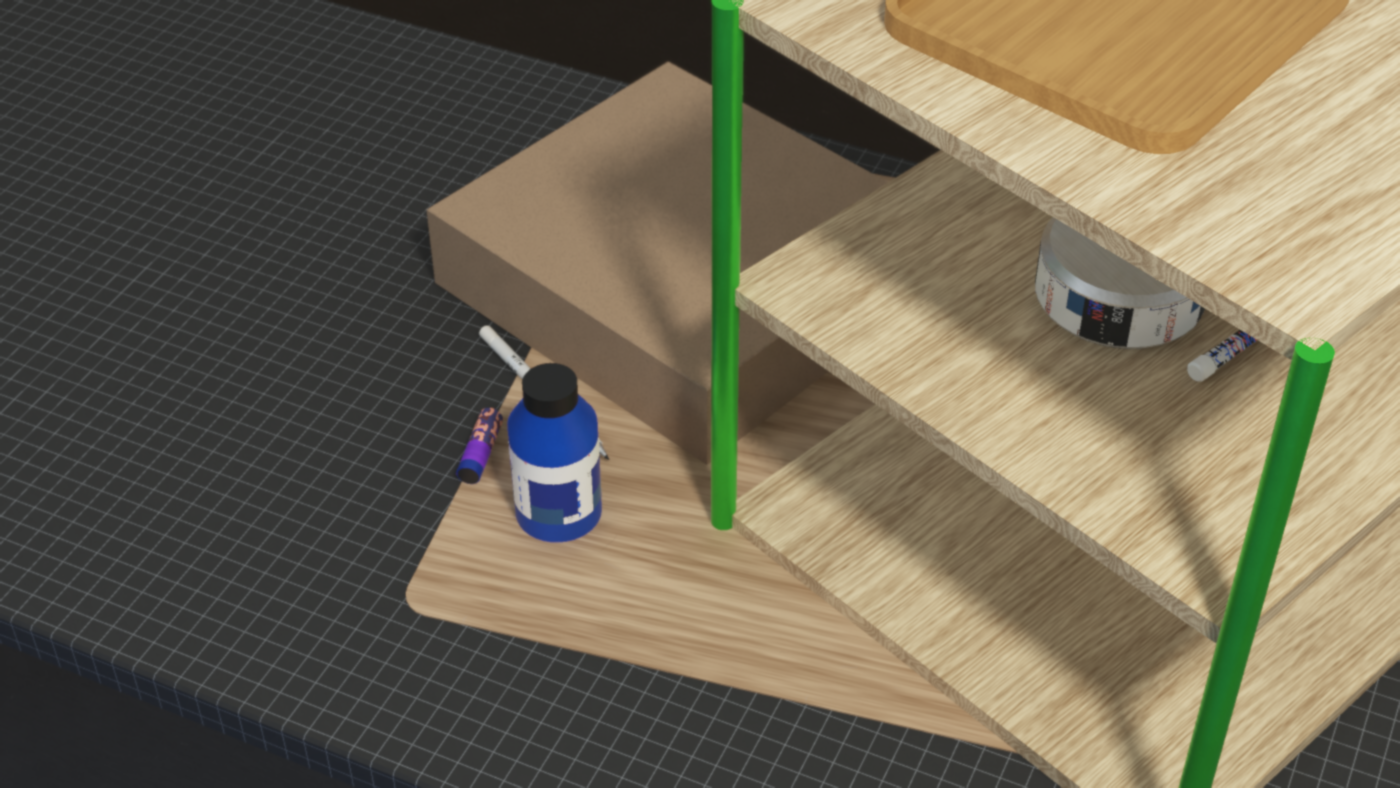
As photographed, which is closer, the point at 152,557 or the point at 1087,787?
the point at 1087,787

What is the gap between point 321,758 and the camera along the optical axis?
108.8 centimetres

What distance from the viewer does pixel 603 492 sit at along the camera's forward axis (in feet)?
3.95

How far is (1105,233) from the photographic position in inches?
32.87

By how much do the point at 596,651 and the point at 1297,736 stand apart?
0.36m

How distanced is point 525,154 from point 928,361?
1.335ft

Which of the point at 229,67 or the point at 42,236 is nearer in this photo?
the point at 42,236

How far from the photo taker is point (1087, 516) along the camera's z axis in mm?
948

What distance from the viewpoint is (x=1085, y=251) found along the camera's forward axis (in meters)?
1.03

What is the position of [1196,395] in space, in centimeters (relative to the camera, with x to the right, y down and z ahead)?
(23.8, 0.1, 100.4)

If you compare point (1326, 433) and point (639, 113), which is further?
point (639, 113)

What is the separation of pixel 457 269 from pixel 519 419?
20.3 centimetres

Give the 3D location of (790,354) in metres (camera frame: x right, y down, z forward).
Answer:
(0.053, -0.023, 1.230)

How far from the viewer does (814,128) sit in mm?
2994

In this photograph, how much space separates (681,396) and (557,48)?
2017 mm

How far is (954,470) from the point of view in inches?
47.33

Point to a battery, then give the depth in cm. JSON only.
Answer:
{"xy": [479, 446], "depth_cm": 121.2}

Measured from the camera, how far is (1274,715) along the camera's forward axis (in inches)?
42.36

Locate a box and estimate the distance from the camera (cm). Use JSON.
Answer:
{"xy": [638, 250], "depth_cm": 126.6}
